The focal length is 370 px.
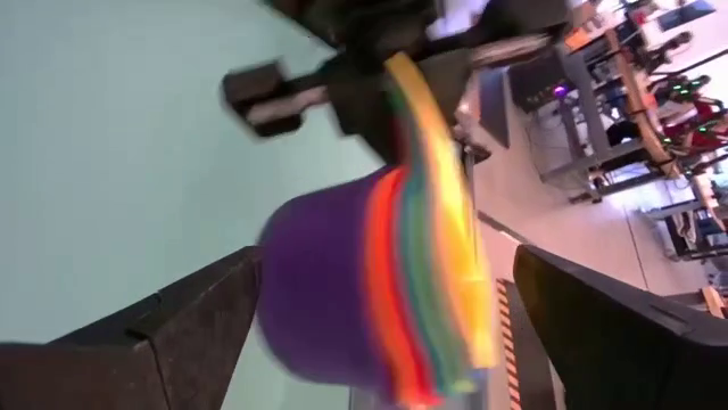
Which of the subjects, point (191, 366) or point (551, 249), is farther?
point (551, 249)

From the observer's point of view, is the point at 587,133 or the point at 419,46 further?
the point at 587,133

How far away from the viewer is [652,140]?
8.834ft

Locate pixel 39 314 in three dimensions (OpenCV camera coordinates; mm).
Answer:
(-223, 78, 254)

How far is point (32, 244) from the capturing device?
263mm

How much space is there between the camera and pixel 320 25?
52.3 centimetres

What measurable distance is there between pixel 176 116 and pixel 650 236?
5999mm

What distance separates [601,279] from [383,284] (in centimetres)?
5.3

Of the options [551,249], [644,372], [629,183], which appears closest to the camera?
[644,372]

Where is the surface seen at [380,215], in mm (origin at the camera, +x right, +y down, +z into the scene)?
(6, 4, 111)

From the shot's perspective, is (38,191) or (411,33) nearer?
(411,33)

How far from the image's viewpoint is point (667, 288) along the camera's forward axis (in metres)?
4.53

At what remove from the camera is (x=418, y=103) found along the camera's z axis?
0.14 meters

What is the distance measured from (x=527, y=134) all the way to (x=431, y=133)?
11.410ft

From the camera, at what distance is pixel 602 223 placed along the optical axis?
379.0cm

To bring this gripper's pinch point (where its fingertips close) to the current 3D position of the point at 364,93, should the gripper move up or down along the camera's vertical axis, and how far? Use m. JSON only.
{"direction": "up", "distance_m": 0.070}

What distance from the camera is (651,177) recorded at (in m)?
3.10

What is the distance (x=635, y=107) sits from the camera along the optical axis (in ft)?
8.98

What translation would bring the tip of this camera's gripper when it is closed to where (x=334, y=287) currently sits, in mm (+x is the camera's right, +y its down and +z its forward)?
(-19, 7, 4)

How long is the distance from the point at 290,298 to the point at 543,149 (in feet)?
11.97

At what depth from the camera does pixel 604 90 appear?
3335 millimetres

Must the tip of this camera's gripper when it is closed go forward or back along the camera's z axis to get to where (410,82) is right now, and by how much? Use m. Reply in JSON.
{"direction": "forward", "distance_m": 0.046}

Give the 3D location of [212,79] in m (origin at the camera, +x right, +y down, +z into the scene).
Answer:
(-0.164, -0.135, 0.404)

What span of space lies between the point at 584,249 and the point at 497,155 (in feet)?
4.37

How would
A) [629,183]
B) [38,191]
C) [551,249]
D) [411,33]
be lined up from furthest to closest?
1. [629,183]
2. [551,249]
3. [38,191]
4. [411,33]

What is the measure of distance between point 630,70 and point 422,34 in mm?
3619

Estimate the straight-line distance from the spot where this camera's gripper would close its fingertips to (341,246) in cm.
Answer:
1.8
